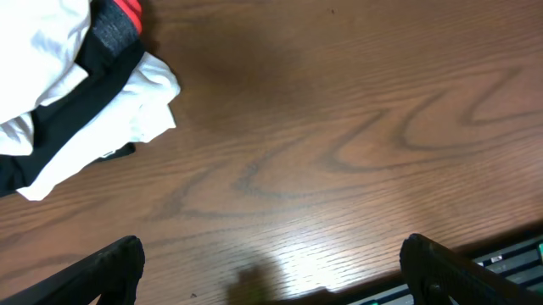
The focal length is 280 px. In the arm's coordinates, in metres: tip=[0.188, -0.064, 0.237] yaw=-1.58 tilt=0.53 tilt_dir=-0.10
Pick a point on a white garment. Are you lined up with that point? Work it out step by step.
White garment: pixel (134, 118)
Where the gripper would land: (261, 194)
Offset right in the picture: about -0.143 m
Offset up in the picture: about 0.087 m
Picture right, in the arm's axes = (cos(yaw), sin(yaw)) = (cos(-1.58), sin(-1.58)) = (-0.009, -1.000)
Picture up, in the arm's axes = (-sin(yaw), cos(yaw)) = (1.000, -0.009)
Move = offset right * picture right + offset up * picture up = -0.143 * (-0.009, -1.000) + 0.087 * (1.000, -0.009) = (0.088, 0.142) m
Goal = tip + move = (0.188, -0.064) + (0.088, 0.142) = (0.276, 0.078) m
Length of the move = sqrt(0.088^2 + 0.142^2) = 0.167 m
Lined up (within 0.02 m)? 0.167 >= 0.02, so no
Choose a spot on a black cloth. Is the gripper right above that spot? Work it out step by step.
Black cloth: pixel (59, 119)
Where the gripper would land: (261, 194)
Offset right in the picture: about -0.191 m
Offset up in the picture: about 0.075 m
Picture right, in the arm's axes = (cos(yaw), sin(yaw)) = (cos(-1.58), sin(-1.58)) = (-0.009, -1.000)
Picture up, in the arm's axes = (-sin(yaw), cos(yaw)) = (1.000, -0.009)
Move = offset right * picture right + offset up * picture up = -0.191 * (-0.009, -1.000) + 0.075 * (1.000, -0.009) = (0.077, 0.190) m
Goal = tip + move = (0.188, -0.064) + (0.077, 0.190) = (0.265, 0.126) m
Length of the move = sqrt(0.077^2 + 0.190^2) = 0.205 m
Lined up (within 0.02 m)? 0.205 >= 0.02, so no
